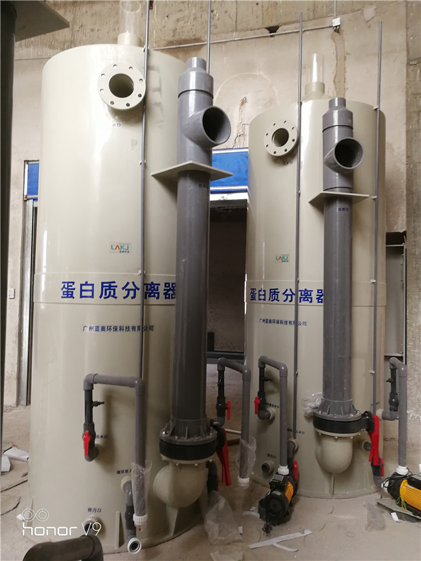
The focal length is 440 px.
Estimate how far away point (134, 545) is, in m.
2.359
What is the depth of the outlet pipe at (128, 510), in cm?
249.1
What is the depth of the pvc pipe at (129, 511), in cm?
249.1
